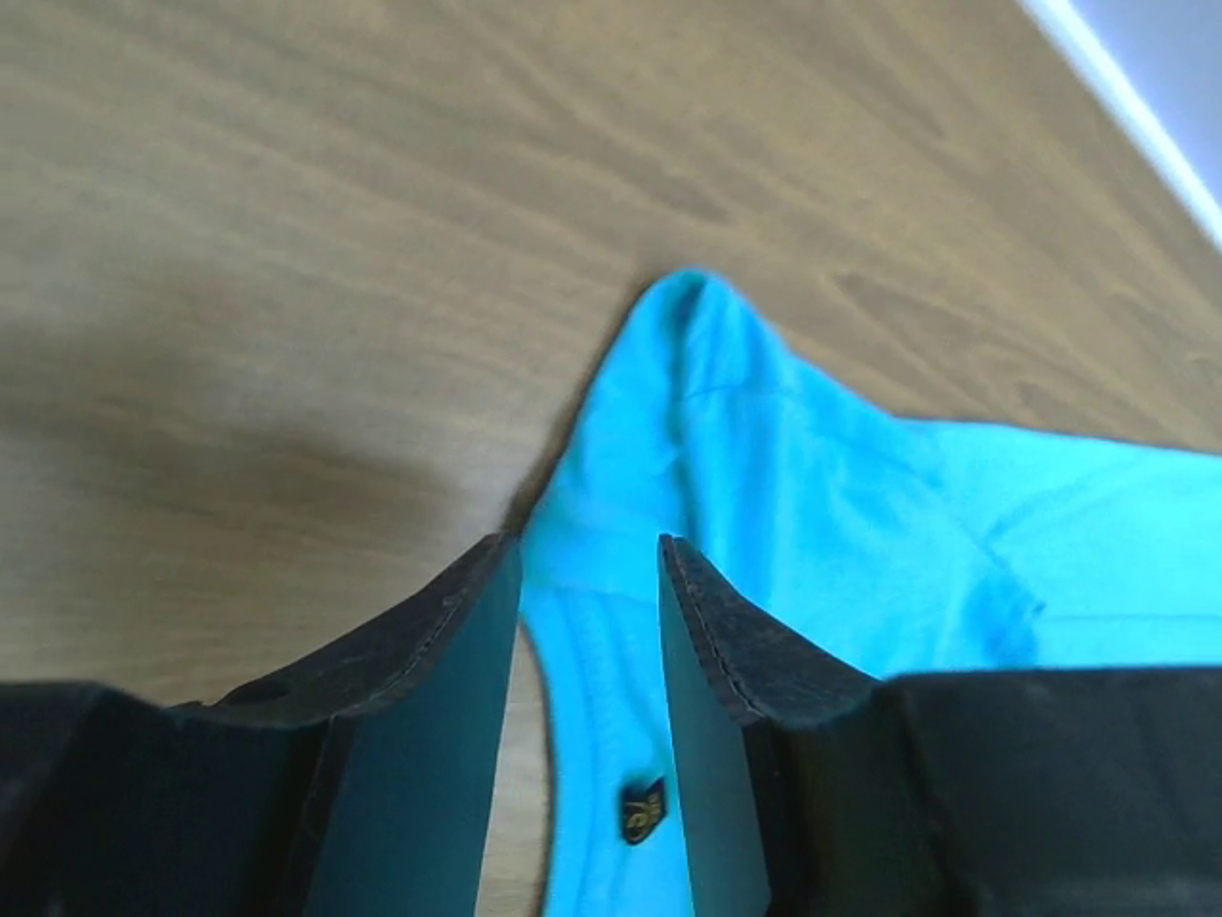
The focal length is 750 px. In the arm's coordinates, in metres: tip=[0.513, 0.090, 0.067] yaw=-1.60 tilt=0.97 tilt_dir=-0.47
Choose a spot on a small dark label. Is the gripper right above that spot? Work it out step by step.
Small dark label: at (642, 807)
Where the gripper would land: (486, 523)
Gap right in the picture ≈ 0.048 m
Gap up in the picture ≈ -0.089 m
Picture right, in the arm's axes = (cos(yaw), sin(yaw)) = (cos(-1.60), sin(-1.60)) = (-0.029, -1.000)
Picture up, in the arm's axes = (-sin(yaw), cos(yaw)) = (1.000, -0.029)
Move = gap right × picture right + gap up × picture up = 0.048 × (-0.029, -1.000) + (-0.089) × (1.000, -0.029) = (-0.090, -0.045) m
New position = tip + move = (0.513, 0.090) + (-0.090, -0.045) = (0.423, 0.045) m
Distance to move = √((-0.090)² + (-0.045)²) = 0.101 m
Lined up (within 0.02 m)? 0.101 ≥ 0.02, so no
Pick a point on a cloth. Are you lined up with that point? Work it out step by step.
Cloth: at (919, 545)
Where the gripper would land: (486, 523)
Gap right in the picture ≈ 0.166 m
Gap up in the picture ≈ -0.018 m
Picture right, in the arm's axes = (cos(yaw), sin(yaw)) = (cos(-1.60), sin(-1.60)) = (-0.029, -1.000)
Picture up, in the arm's axes = (-sin(yaw), cos(yaw)) = (1.000, -0.029)
Move = gap right × picture right + gap up × picture up = 0.166 × (-0.029, -1.000) + (-0.018) × (1.000, -0.029) = (-0.023, -0.165) m
New position = tip + move = (0.513, 0.090) + (-0.023, -0.165) = (0.490, -0.075) m
Distance to move = √((-0.023)² + (-0.165)²) = 0.167 m
Lined up (within 0.02 m)? 0.167 ≥ 0.02, so no
